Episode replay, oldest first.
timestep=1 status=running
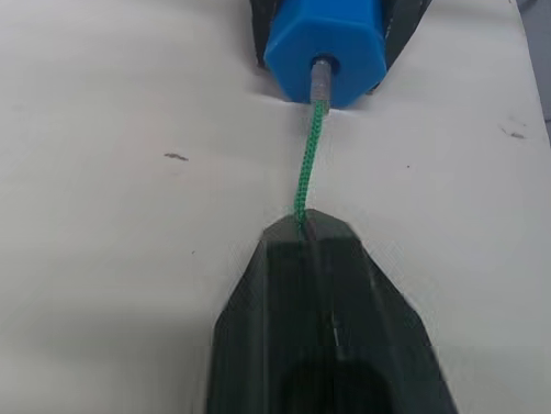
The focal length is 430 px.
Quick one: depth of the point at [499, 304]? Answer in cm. 10.1
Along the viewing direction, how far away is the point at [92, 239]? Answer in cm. 9.9
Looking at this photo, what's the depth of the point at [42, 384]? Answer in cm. 8.5
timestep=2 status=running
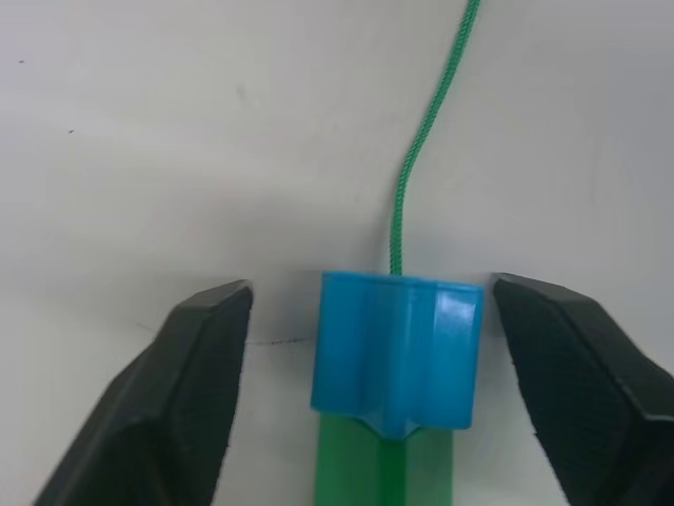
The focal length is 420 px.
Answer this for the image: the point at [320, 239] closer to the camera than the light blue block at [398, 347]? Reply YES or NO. NO
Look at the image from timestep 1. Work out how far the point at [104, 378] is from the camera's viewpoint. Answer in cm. 8.6
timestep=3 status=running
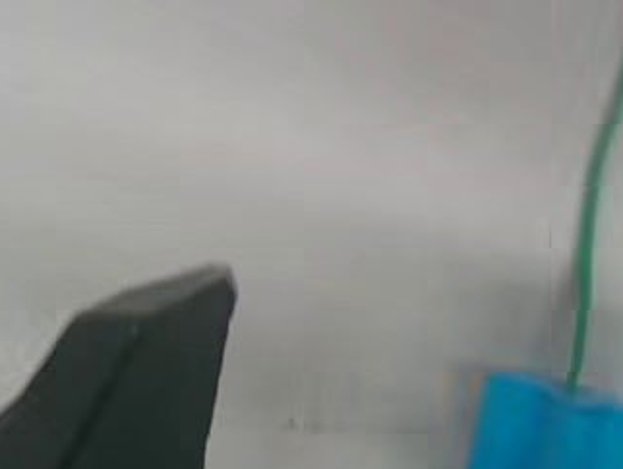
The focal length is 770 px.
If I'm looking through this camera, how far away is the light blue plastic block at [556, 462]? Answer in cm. 12.9
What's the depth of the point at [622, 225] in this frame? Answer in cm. 15.5
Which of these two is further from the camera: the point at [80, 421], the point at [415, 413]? point at [415, 413]
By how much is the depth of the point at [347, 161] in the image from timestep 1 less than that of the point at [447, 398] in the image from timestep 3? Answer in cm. 4.9
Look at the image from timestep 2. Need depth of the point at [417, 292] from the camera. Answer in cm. 7.7
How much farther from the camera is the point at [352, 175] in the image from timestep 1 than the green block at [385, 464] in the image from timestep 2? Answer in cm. 3.1
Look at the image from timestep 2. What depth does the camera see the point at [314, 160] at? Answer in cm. 11.2
